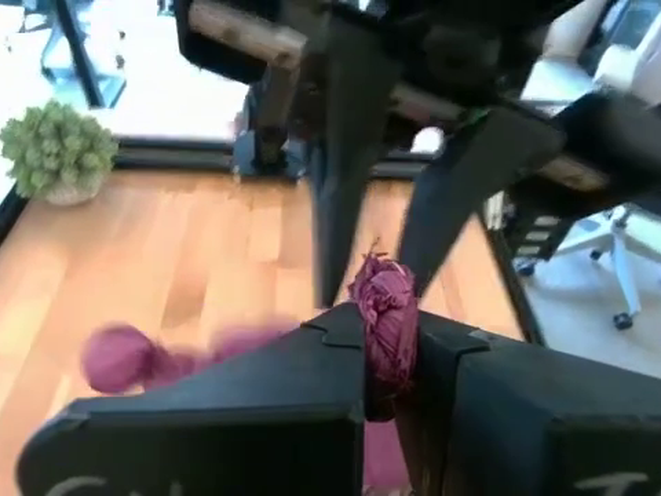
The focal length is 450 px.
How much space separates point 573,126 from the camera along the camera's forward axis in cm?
17.2

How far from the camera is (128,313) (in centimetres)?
56.1

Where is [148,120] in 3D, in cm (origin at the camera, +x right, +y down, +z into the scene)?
(-33.0, -23.0, 81.0)

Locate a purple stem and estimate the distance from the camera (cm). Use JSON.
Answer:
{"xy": [384, 320], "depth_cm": 9.4}

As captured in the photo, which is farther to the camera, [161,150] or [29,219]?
[161,150]

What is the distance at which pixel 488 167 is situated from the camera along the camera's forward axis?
0.16 m

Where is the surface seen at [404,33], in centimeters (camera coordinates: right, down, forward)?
(2.7, -7.8, 16.2)

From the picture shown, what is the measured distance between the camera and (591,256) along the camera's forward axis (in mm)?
1974

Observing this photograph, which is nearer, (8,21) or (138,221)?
(138,221)

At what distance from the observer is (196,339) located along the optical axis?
545 millimetres

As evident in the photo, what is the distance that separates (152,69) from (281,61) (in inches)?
108.08

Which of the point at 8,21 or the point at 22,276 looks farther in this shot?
the point at 8,21

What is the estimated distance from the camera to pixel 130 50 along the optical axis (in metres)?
2.68

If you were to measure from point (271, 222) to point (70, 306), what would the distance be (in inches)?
11.64

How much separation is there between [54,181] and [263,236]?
290 millimetres

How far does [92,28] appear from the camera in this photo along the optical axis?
2711mm

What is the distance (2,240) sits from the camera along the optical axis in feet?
2.04

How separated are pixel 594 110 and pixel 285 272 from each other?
503mm
